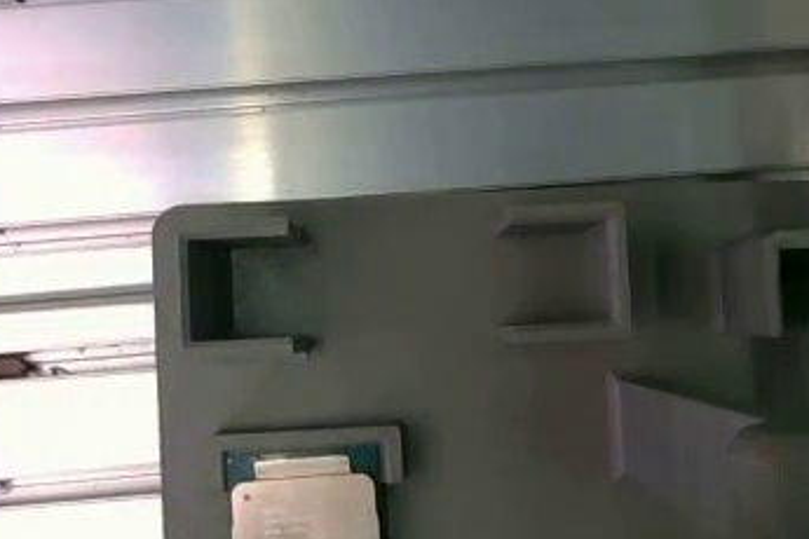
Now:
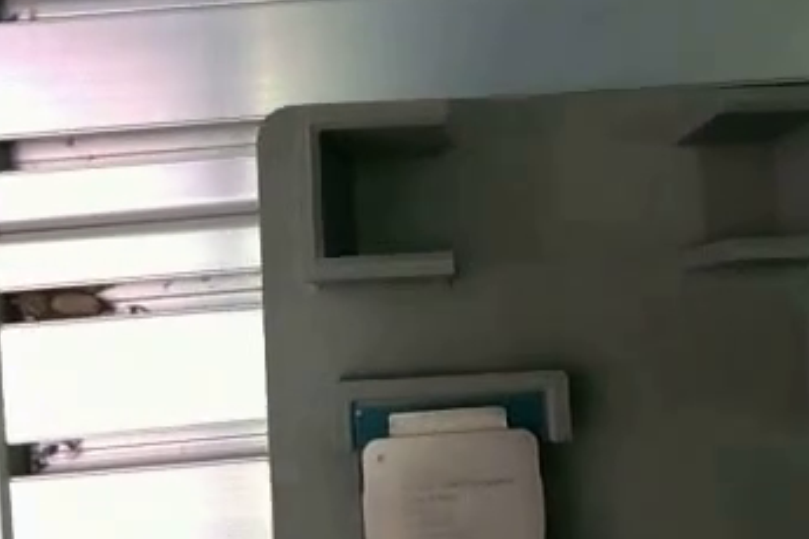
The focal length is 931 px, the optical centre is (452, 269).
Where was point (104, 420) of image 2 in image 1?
[30, 463]
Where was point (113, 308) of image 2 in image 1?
[38, 369]
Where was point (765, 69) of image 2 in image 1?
[579, 171]
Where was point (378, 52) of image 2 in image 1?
[259, 158]
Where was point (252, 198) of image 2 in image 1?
[148, 281]
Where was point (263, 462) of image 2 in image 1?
[158, 499]
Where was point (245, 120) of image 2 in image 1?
[145, 215]
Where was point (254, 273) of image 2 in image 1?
[152, 341]
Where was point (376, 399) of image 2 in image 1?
[244, 449]
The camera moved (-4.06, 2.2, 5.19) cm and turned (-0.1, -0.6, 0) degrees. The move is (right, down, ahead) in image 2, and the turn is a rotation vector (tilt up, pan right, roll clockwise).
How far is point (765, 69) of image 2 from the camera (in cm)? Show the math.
In image 1: (579, 171)
Lens distortion: small
Corrected for the turn = (579, 171) rotated by (0.1, 0.6, 0) degrees = (589, 169)
Disparity in x = 589 − 765 = -176 px
Pixels from centre = 589 − 452 = 137 px
Depth = (focal length × move right − pixels from centre × move ahead) ÷ disparity = (931 × (-4.06) − 137 × 5.19) ÷ (-176) = (-3779.86 − 711.03) ÷ (-176) = -4490.89 ÷ (-176) = 25.5 cm
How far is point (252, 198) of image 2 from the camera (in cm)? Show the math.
In image 1: (148, 281)
Lens distortion: small
Corrected for the turn = (148, 281) rotated by (0.1, 0.6, 0) degrees = (159, 279)
Disparity in x = 159 − 252 = -93 px
Pixels from centre = 159 − 452 = -293 px
Depth = (focal length × move right − pixels from centre × move ahead) ÷ disparity = (931 × (-4.06) − (-293) × 5.19) ÷ (-93) = (-3779.86 − (-1520.67)) ÷ (-93) = -2259.19 ÷ (-93) = 24.3 cm
